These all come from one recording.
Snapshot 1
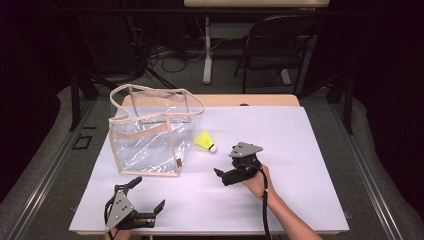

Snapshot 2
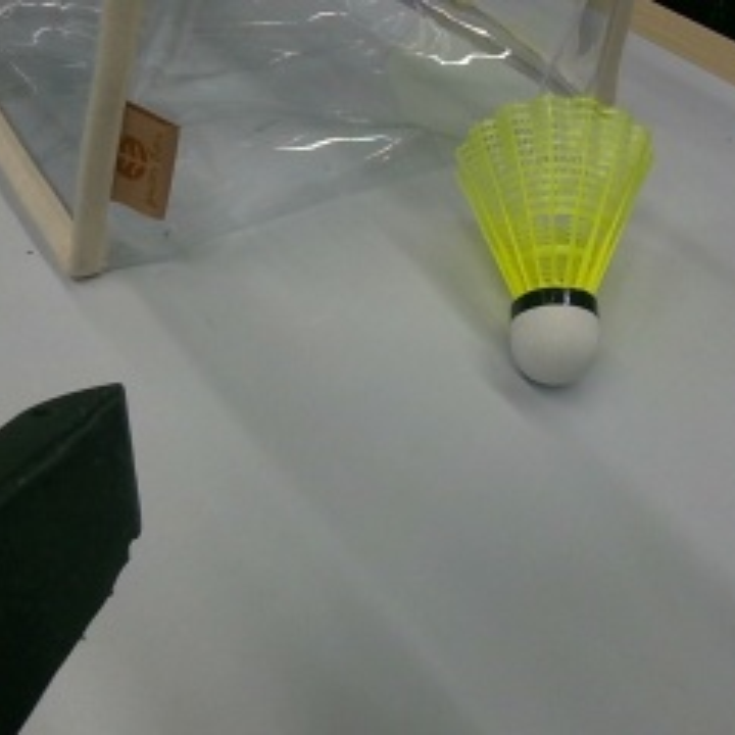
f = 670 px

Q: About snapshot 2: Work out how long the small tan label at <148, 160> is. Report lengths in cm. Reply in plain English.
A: Approximately 2.9 centimeters.
